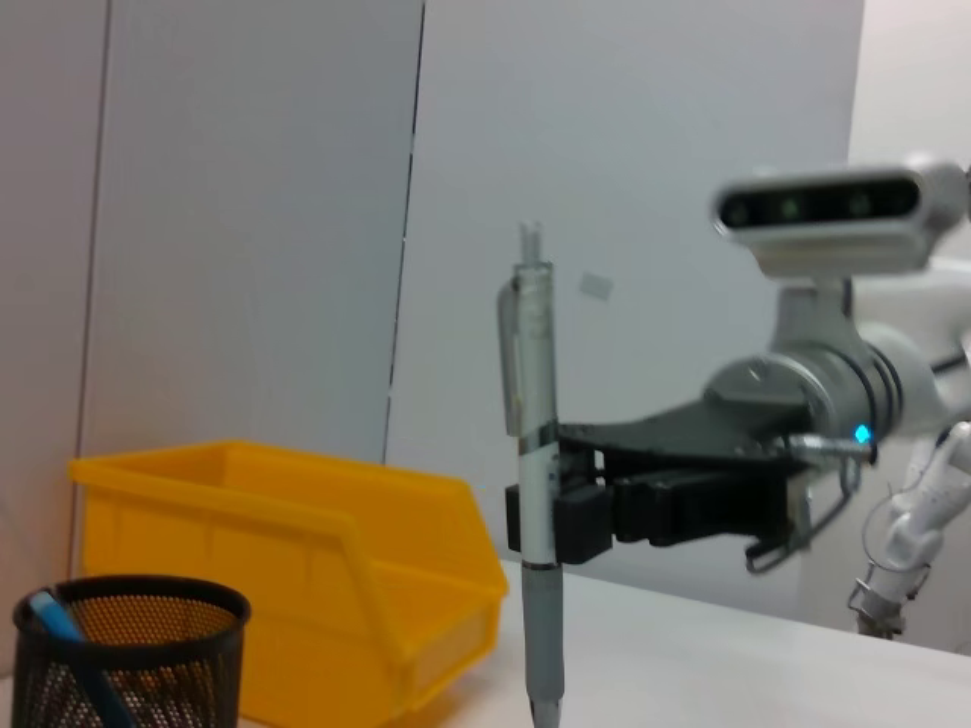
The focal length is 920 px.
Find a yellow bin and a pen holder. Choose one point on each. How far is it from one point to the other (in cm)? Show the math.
Yellow bin: pixel (366, 567), depth ≈ 44.5 cm
Pen holder: pixel (157, 663), depth ≈ 30.5 cm
Difference in the image plane ≈ 5.1 cm
Depth difference = 44.5 - 30.5 = 14.0 cm
Distance = sqrt(difference in the image plane^2 + depth difference^2) = sqrt(5.1^2 + 14.0^2) = 14.9 cm
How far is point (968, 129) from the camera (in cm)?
209.9
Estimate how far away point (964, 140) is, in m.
2.103
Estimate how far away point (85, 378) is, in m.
0.545
